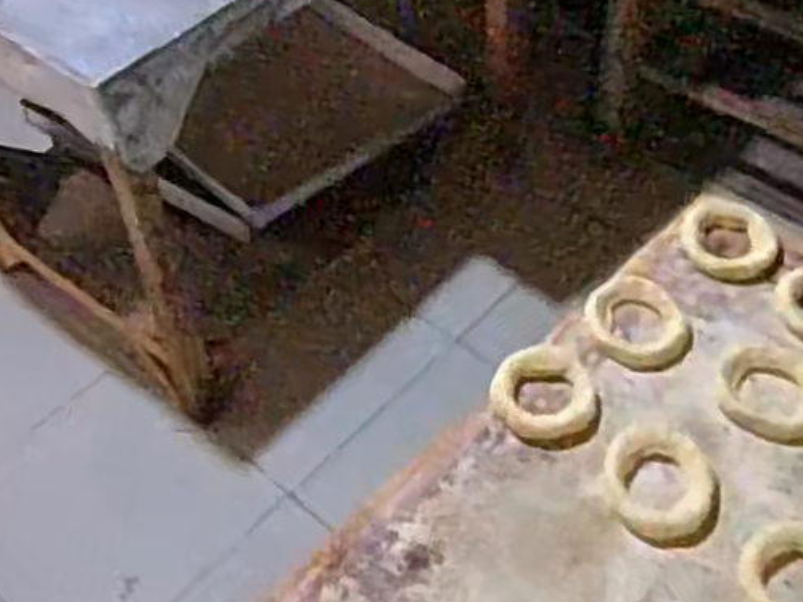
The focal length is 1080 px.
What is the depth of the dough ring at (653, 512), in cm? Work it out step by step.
Endpoints: (660, 427), (660, 547)
Actual size ≈ 6.5 cm
Size in pixels = 547 − 427 = 120 px
Depth = focal length × actual size / size in pixels = 1080 × 6.5 / 120 = 58.5 cm
